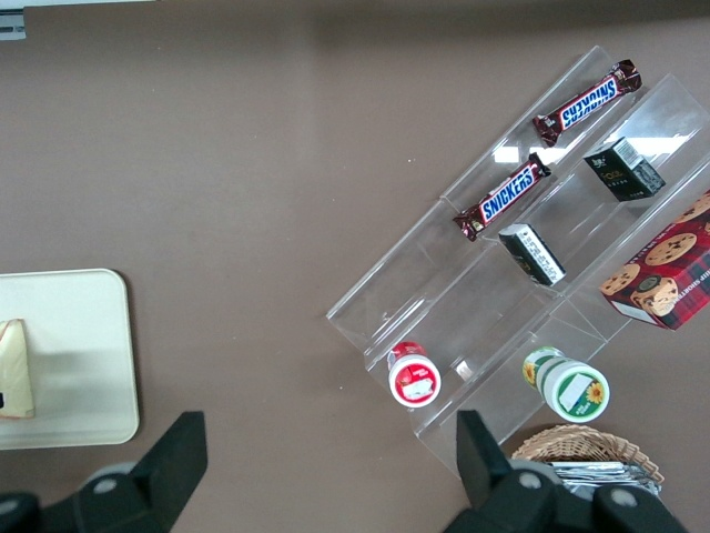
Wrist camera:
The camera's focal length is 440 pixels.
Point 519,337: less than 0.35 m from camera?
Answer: No
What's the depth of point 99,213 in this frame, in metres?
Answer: 0.597
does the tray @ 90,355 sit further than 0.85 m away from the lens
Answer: No
